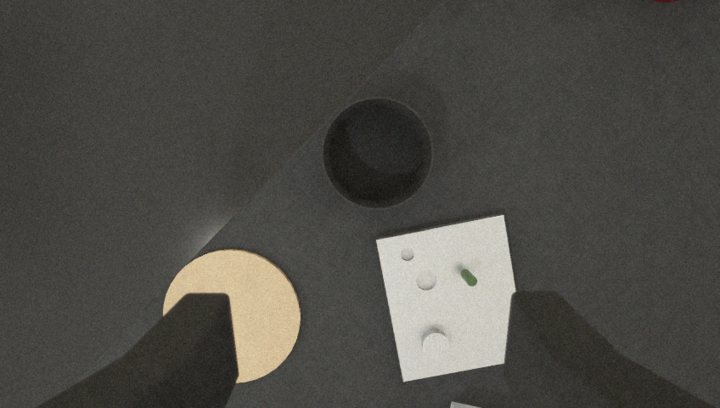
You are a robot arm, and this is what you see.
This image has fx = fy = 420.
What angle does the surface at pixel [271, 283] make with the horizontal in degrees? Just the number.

0

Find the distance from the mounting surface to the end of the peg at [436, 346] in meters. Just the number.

0.009

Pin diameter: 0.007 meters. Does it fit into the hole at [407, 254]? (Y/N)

Y

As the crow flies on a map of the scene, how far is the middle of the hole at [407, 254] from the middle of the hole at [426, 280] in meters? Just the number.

0.024

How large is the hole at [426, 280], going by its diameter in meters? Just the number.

0.015

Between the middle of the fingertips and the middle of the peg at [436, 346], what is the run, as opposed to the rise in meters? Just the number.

0.115

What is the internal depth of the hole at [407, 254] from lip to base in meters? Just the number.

0.005

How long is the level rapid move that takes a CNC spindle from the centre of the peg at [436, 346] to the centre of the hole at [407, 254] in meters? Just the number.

0.070

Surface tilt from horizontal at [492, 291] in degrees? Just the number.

0

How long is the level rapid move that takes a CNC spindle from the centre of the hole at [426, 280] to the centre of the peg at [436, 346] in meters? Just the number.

0.047

